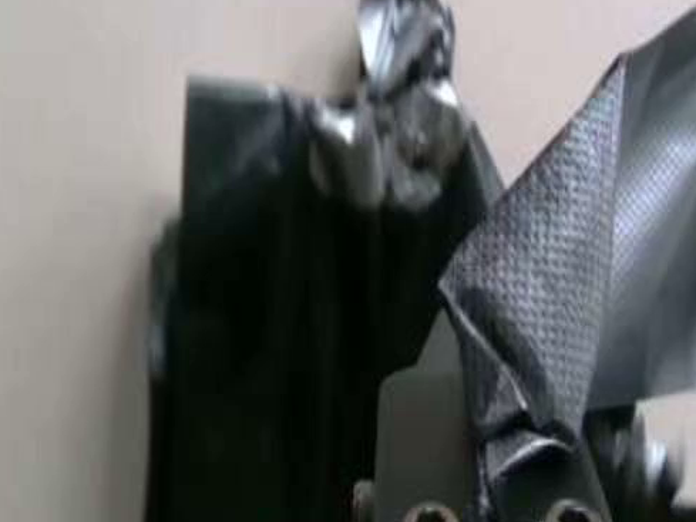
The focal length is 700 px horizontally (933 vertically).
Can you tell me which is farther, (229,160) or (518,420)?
(229,160)

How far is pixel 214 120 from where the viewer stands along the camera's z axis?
32.4 centimetres

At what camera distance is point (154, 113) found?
1.282 feet

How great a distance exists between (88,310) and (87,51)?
0.335 ft

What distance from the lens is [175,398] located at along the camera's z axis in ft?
1.032

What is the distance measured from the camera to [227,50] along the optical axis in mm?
402

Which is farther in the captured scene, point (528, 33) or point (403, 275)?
point (528, 33)

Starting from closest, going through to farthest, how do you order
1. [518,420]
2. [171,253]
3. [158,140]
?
[518,420]
[171,253]
[158,140]

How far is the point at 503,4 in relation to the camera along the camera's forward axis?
17.81 inches

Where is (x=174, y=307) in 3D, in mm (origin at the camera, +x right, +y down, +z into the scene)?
(-77, 16, 317)

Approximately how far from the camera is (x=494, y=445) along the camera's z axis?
0.407 ft

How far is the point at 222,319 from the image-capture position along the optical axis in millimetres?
325

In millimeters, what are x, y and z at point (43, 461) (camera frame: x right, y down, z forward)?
(-159, 79, 370)

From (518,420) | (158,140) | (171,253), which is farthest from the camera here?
(158,140)

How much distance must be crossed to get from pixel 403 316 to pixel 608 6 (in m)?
0.239

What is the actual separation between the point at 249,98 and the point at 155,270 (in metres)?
0.074

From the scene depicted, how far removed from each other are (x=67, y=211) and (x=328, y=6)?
16.9 cm

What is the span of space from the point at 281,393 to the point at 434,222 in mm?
109

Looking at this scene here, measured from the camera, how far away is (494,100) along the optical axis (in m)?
0.449

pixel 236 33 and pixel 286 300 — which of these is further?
pixel 236 33

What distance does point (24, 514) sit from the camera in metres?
0.366

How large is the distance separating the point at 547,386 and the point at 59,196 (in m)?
0.314

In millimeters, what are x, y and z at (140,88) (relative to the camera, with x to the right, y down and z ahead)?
(-111, -69, 389)
